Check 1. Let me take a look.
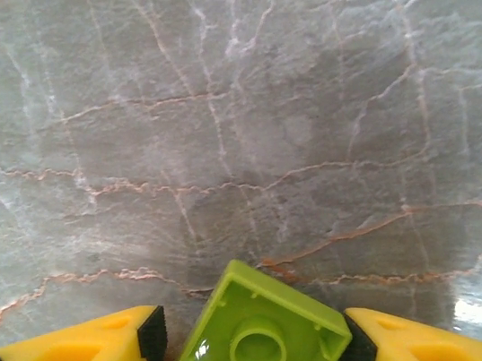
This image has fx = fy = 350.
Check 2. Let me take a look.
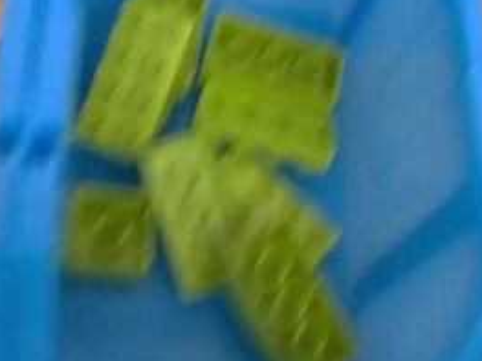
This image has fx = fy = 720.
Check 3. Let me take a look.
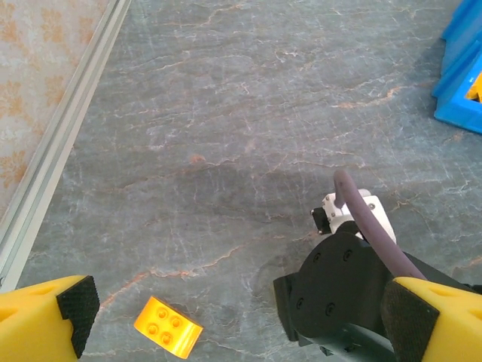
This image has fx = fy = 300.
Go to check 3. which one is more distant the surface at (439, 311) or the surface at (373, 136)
surface at (373, 136)
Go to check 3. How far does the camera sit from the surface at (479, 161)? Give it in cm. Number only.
41.1
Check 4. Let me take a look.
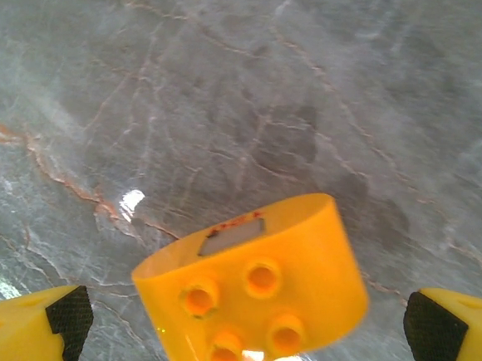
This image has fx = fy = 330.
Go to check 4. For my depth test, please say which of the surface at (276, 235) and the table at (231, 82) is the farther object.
table at (231, 82)
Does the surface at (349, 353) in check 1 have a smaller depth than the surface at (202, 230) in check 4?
Yes
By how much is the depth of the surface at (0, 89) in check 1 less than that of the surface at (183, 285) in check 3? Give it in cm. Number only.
23.1
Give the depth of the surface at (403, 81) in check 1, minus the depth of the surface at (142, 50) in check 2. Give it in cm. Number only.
-23.5
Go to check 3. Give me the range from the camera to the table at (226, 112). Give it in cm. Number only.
43.3
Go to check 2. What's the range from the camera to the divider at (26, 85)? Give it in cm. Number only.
20.9
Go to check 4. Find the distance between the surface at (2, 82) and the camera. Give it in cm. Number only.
11.9
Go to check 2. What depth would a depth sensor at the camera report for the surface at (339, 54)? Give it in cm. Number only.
35.3
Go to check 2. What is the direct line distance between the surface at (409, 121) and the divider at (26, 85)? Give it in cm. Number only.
15.4
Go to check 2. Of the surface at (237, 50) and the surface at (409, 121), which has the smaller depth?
surface at (409, 121)
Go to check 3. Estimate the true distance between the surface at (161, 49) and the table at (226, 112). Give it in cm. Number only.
16.5
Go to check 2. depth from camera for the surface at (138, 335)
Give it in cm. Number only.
29.0
